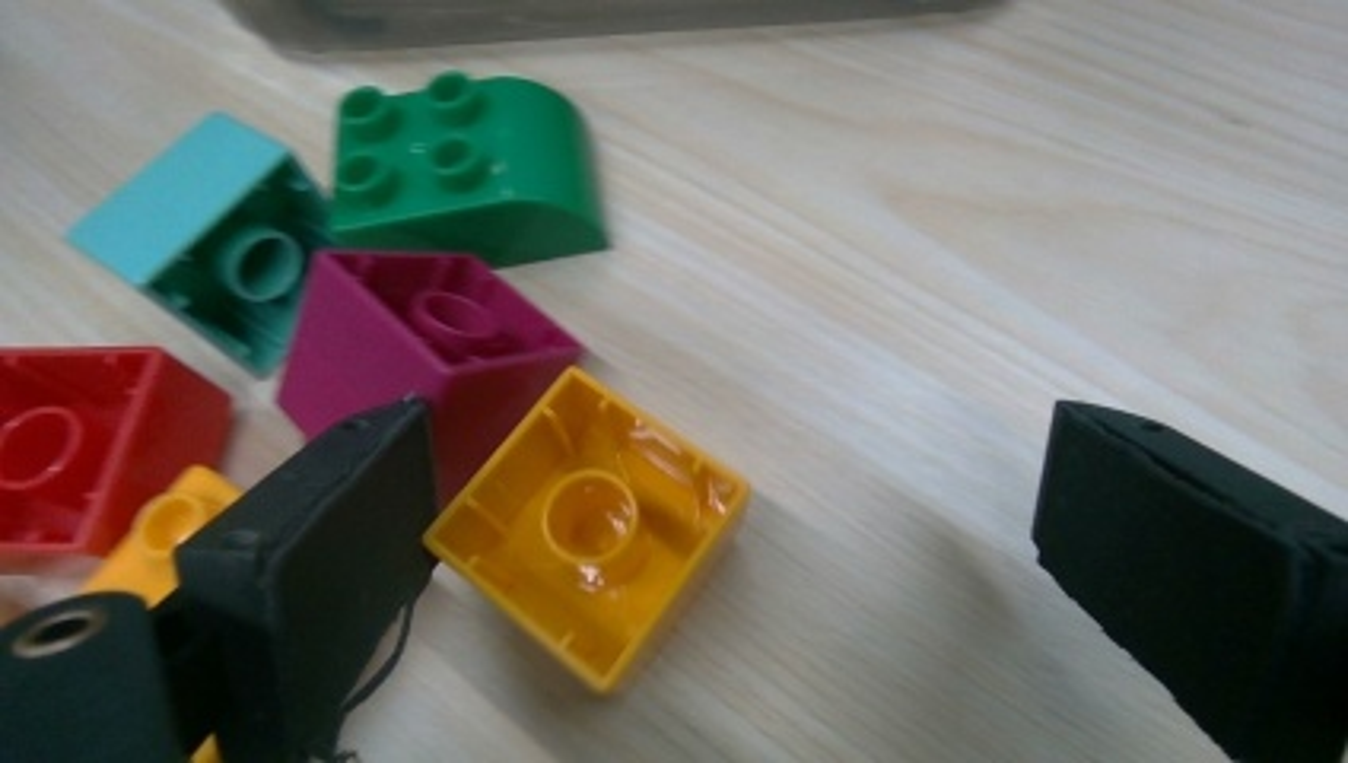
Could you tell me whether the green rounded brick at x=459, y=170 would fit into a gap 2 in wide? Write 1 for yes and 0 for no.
1
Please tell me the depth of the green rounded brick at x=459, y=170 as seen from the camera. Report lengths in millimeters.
119
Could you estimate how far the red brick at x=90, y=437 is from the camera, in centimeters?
10.4
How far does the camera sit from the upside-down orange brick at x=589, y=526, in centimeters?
10.1
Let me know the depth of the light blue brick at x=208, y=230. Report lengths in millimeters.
108
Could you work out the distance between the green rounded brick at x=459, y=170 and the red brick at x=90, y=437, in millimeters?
70
